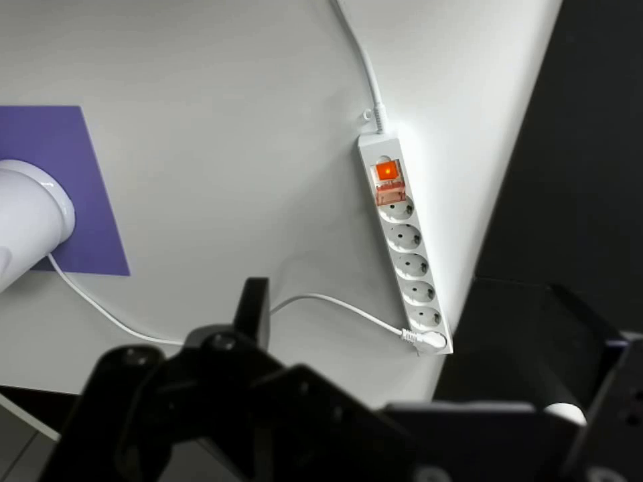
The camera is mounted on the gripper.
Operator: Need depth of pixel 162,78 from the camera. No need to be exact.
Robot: 570 mm
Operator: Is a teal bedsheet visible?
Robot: nope
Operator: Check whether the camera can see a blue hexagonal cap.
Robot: nope
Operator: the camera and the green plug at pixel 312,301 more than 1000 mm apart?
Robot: green plug not found
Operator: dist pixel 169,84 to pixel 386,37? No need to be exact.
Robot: 255 mm
